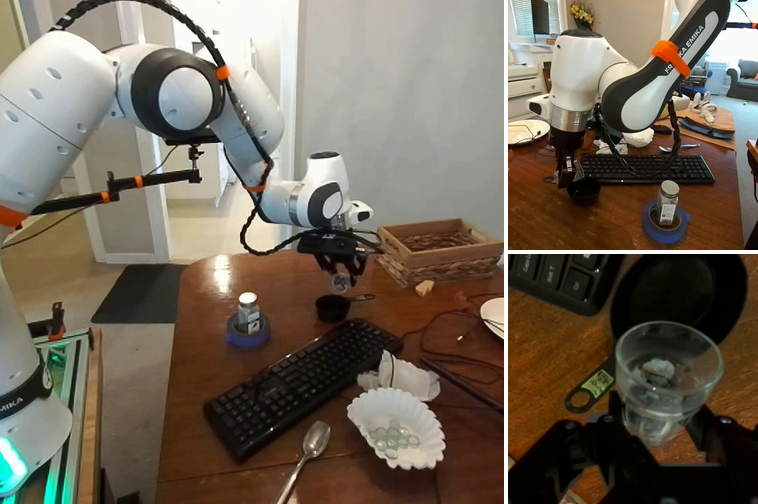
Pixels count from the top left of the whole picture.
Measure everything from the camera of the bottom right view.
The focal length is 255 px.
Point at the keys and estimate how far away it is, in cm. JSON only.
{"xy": [576, 283], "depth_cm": 19.2}
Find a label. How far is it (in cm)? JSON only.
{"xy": [597, 383], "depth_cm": 21.1}
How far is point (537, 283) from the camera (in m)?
0.20
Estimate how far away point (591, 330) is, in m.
0.23
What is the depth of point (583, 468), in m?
0.12
